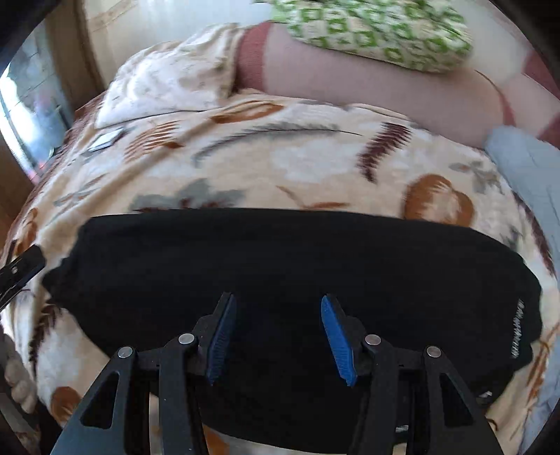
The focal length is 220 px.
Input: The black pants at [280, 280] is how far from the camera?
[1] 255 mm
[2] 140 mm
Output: 2
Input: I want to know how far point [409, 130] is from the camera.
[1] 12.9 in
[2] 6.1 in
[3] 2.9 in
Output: 1
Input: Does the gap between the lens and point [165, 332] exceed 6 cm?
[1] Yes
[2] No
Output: 1
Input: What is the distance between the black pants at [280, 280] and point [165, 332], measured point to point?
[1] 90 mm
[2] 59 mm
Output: 1
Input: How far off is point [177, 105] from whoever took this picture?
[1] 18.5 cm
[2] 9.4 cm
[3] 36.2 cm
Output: 3
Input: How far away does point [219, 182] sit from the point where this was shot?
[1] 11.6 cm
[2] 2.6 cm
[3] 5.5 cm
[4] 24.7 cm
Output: 4
